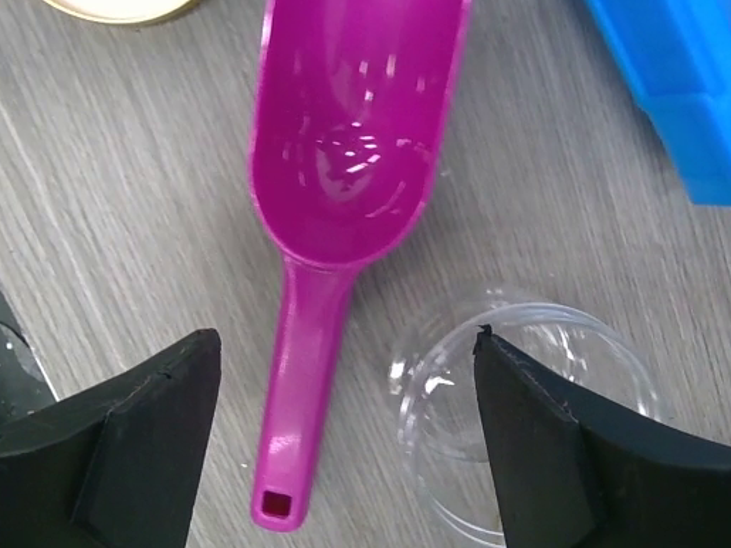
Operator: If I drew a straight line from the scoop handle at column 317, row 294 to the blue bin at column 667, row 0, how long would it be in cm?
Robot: 13.5 cm.
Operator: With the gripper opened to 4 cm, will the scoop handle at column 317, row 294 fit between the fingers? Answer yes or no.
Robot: Yes.
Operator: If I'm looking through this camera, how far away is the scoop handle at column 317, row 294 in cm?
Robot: 17.8 cm.
